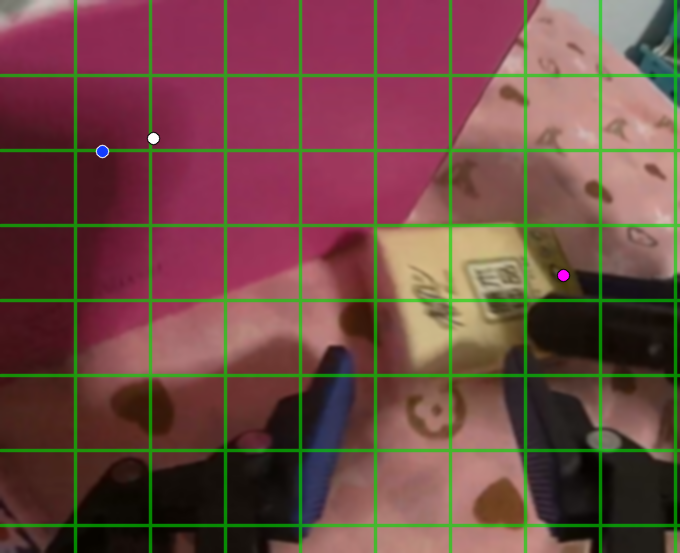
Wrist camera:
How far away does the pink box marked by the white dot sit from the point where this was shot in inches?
3.0 in
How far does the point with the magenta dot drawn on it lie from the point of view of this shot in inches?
5.8 in
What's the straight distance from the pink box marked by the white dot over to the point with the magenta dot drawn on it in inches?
5.4 in
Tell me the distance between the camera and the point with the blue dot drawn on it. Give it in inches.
2.8 in
